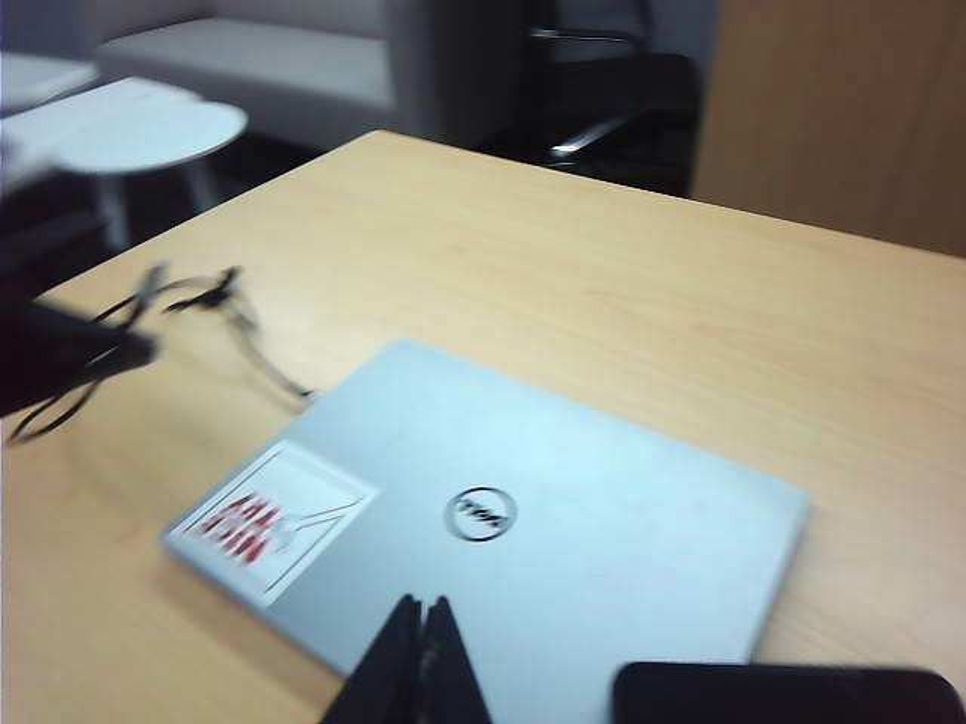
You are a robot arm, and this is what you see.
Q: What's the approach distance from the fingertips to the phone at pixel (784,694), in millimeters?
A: 129 millimeters
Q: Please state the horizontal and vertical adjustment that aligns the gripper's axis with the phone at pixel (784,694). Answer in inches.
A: 5.5 inches right / 8.4 inches down
